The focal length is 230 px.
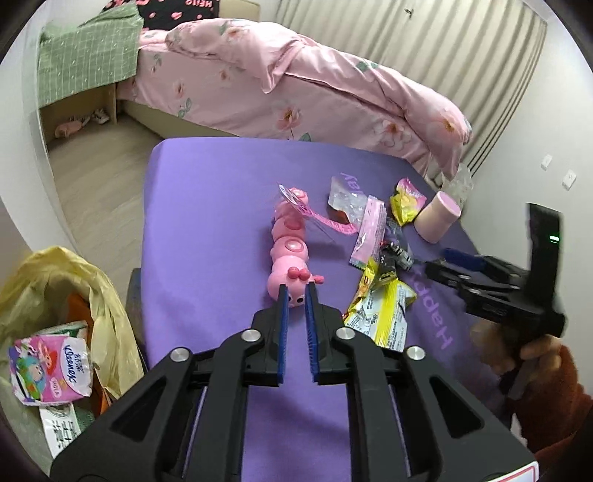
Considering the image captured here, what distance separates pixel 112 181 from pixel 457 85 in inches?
106.62

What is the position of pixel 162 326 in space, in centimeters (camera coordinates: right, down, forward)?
(-10.0, 6.7, 14.3)

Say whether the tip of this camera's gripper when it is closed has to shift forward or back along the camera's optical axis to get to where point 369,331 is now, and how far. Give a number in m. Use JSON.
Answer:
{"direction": "forward", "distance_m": 0.040}

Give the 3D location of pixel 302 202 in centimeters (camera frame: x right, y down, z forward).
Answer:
(1.0, -3.8, 24.2)

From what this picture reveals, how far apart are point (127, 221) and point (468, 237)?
110.2cm

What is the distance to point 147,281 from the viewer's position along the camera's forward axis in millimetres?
162

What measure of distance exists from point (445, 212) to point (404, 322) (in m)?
0.184

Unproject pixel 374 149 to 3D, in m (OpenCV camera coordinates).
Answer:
(0.218, -0.237, 0.556)

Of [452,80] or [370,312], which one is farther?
[452,80]

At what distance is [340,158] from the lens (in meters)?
0.389

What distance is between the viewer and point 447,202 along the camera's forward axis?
28.0 cm

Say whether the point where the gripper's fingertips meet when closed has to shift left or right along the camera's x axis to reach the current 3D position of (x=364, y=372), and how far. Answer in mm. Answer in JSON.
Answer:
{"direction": "right", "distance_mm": 20}

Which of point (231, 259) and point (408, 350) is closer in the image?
point (408, 350)

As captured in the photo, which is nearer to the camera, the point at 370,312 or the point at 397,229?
the point at 370,312

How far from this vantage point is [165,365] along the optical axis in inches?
2.15

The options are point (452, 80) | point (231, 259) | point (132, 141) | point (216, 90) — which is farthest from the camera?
point (452, 80)

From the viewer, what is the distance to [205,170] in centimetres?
26.9

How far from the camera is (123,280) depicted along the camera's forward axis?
606 millimetres

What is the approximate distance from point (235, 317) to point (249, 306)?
15mm

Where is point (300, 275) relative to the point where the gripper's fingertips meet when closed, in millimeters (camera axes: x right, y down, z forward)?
(5, -7, 38)

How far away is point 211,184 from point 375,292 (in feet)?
0.717

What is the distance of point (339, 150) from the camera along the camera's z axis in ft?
1.341

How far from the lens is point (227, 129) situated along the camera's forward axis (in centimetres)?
78.2

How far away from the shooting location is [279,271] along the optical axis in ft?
0.576

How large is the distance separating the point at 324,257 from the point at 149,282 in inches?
6.68

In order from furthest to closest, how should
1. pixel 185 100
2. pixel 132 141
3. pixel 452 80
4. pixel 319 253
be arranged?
1. pixel 452 80
2. pixel 132 141
3. pixel 185 100
4. pixel 319 253

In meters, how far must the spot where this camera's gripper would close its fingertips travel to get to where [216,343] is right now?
0.074
